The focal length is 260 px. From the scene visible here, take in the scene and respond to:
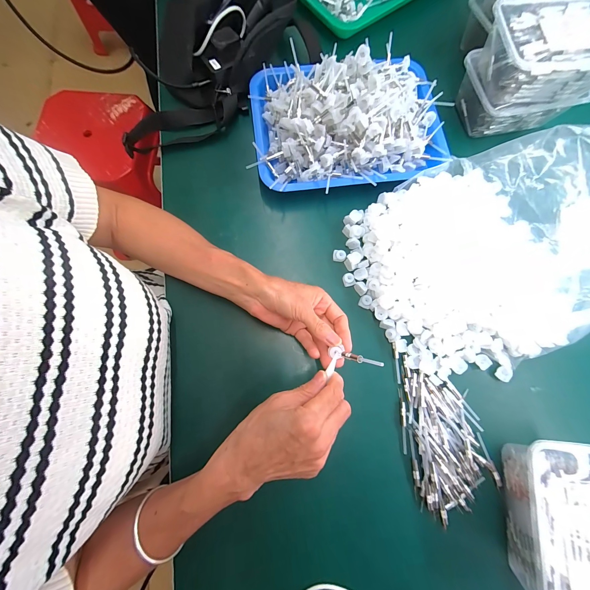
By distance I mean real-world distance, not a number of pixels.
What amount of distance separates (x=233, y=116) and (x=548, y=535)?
643 mm

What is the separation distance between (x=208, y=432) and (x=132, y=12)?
808mm

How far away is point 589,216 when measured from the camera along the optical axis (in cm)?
36.2

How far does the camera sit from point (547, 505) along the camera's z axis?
263mm

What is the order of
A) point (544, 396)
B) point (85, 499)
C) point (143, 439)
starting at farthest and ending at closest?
point (544, 396) → point (143, 439) → point (85, 499)

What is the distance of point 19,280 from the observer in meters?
0.179

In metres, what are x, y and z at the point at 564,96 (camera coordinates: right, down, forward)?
(0.382, -0.282, 0.369)

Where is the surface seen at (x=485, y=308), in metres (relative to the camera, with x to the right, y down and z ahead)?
(0.252, 0.018, 0.344)

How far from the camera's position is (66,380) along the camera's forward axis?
19.5 centimetres

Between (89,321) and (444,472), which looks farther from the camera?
(444,472)

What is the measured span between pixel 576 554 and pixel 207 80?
0.740 meters

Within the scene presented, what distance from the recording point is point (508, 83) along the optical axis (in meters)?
0.350

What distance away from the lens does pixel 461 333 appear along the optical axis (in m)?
0.341

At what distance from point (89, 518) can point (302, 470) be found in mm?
174

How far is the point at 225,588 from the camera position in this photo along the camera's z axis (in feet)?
0.941

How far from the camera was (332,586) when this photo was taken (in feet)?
0.947

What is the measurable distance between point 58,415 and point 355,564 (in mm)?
344

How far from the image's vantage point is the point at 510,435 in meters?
0.327

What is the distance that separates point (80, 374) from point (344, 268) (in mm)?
311

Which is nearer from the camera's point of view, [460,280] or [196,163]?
[460,280]

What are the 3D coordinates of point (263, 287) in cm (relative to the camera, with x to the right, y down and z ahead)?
(-3.5, -0.8, 29.2)

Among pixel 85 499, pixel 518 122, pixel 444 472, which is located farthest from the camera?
pixel 518 122
